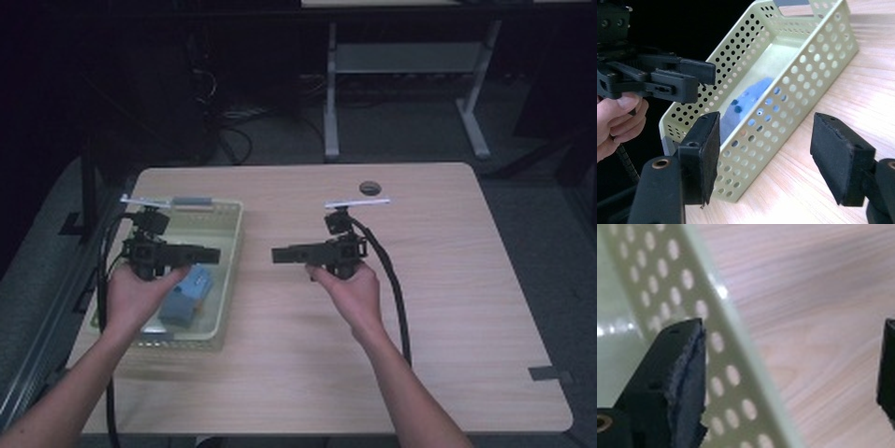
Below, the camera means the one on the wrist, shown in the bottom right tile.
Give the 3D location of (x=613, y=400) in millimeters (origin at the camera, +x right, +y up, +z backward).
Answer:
(-67, -33, -211)

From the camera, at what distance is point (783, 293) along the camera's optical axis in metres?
0.28

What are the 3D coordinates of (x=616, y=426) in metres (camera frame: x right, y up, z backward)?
(-0.020, -0.014, -0.066)

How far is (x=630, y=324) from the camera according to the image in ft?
0.75

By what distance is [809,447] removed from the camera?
0.25 metres

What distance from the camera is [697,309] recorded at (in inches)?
6.93

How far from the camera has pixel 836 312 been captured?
0.30 metres

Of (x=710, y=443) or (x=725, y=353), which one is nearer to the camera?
(x=725, y=353)

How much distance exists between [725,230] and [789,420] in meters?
0.17

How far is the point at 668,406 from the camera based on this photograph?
0.07m

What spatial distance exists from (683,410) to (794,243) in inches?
9.66

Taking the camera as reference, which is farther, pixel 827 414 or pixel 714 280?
pixel 827 414

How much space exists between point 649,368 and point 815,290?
232 mm

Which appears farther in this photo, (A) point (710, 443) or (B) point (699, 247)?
(A) point (710, 443)

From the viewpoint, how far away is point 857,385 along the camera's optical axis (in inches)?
11.06

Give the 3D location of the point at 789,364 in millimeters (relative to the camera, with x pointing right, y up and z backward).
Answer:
(28, -18, -264)

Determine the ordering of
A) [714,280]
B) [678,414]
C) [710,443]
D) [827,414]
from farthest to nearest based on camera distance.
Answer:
[827,414]
[710,443]
[714,280]
[678,414]

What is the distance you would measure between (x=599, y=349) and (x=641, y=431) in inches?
6.16

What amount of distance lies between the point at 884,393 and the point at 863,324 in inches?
8.54

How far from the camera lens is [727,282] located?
268mm

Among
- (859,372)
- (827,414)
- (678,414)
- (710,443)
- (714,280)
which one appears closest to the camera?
(678,414)

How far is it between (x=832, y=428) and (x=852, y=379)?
0.04m

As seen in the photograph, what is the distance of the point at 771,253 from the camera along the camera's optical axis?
0.963 ft
